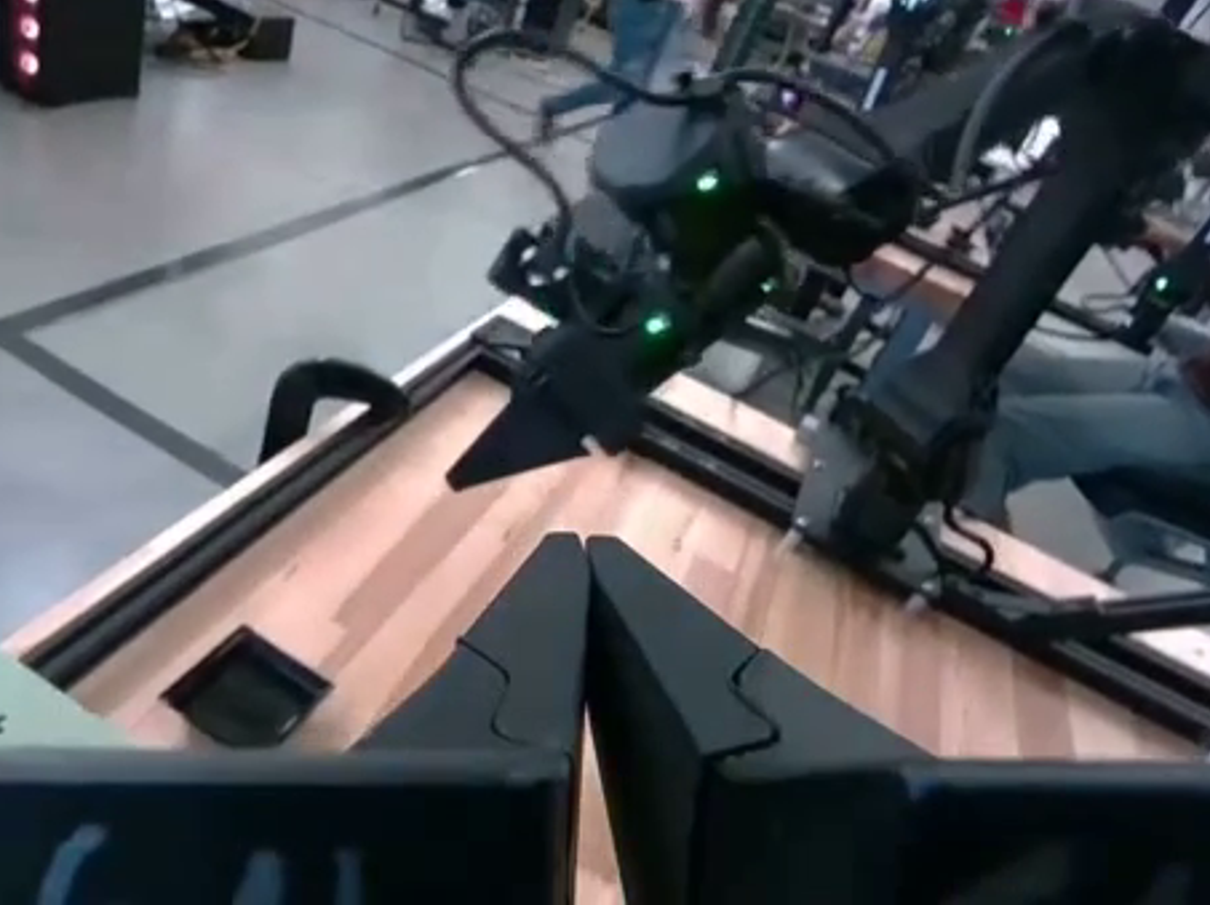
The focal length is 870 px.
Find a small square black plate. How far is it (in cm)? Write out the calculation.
Pixel: (247, 695)
Edge pixels: (207, 733), (286, 654)
Apparent span = √((286 − 207)² + (733 − 654)²) = 112 px
Physical span ≈ 5.6 cm
Distance = focal length × physical span ÷ apparent span = 870 × 5.6 ÷ 112 = 43.5 cm
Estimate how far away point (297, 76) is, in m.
4.257
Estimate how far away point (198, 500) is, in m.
1.756
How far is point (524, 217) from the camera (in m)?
3.659
